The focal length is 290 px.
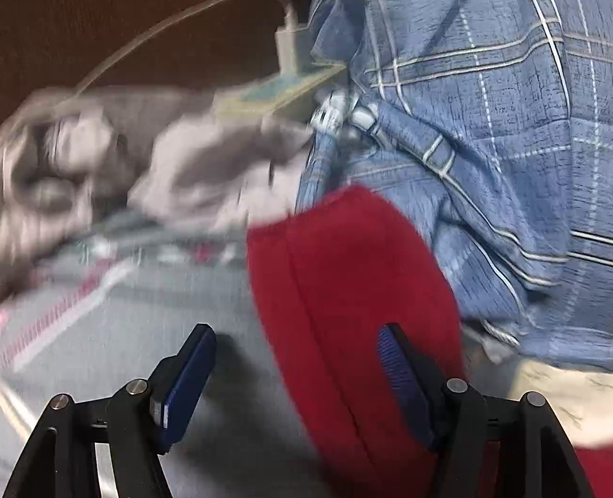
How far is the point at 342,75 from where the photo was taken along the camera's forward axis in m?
0.340

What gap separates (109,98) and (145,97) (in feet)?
0.126

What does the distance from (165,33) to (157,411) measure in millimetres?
334

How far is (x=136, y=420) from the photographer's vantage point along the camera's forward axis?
0.189 feet

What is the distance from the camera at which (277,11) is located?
0.979ft

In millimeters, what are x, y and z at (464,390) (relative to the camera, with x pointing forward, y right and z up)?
(72, 47, -42)

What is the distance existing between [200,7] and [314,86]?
0.169 metres

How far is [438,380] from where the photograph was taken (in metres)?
0.080

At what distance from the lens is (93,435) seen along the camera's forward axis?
0.183 ft

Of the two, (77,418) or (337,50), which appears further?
(337,50)

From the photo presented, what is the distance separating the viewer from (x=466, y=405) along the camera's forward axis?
0.216 ft

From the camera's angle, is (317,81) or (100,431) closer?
(100,431)

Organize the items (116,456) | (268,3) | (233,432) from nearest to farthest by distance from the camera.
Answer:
(116,456) → (233,432) → (268,3)

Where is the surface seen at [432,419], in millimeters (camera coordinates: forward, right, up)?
(67, 35, -47)

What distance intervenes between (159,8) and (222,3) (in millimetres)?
79

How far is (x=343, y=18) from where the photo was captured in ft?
1.017

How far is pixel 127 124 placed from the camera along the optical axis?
231 mm

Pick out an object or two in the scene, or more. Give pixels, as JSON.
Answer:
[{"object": "grey striped blanket", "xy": [113, 307]}]
